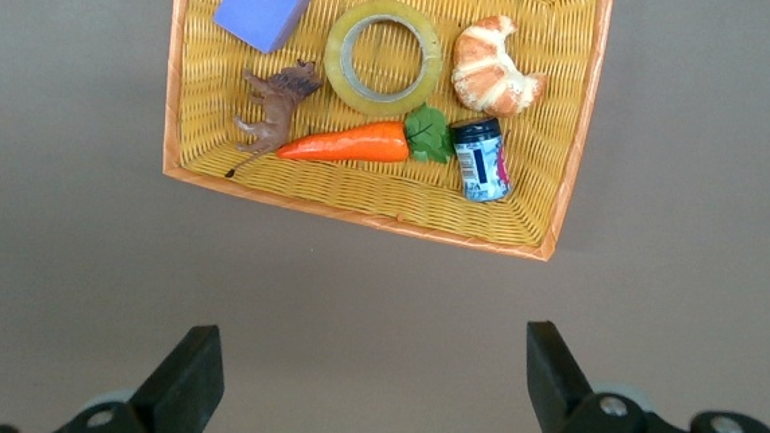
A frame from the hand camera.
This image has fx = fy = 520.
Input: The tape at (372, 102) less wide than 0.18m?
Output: Yes.
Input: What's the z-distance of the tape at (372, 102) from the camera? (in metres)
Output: Roughly 0.506m.
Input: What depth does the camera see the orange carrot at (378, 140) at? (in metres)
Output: Roughly 0.522m.
